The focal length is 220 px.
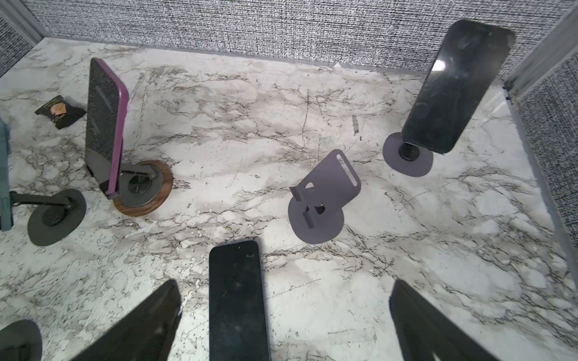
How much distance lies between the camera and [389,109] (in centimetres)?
43.4

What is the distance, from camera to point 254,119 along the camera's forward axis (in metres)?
0.433

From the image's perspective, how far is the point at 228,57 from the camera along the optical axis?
1.705ft

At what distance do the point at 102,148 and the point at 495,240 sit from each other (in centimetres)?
55.3

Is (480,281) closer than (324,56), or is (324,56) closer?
(480,281)

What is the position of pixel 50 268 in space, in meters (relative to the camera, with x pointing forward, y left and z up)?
(0.315, 0.346, -0.119)

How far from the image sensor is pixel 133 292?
0.299 meters

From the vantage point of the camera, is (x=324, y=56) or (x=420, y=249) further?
(x=324, y=56)

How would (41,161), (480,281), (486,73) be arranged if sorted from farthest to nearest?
(41,161), (480,281), (486,73)

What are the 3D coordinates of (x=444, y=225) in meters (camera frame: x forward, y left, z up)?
(0.331, -0.236, -0.064)

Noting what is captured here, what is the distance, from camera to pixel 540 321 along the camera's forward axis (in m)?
0.277

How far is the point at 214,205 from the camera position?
35.4cm

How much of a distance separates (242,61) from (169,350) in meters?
0.543

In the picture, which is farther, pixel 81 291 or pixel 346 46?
pixel 346 46

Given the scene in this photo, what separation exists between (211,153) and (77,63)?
466 mm

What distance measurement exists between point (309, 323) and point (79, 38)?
33.16 inches

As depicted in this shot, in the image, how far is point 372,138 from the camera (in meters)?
0.405

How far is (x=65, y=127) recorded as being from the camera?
43.4 cm

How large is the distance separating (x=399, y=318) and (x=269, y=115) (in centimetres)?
39.8

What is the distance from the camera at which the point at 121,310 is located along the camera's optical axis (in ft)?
0.953

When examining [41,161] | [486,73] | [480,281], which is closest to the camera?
[486,73]

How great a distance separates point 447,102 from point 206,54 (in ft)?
1.710

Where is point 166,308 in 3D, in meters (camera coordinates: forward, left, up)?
(0.087, 0.049, -0.047)
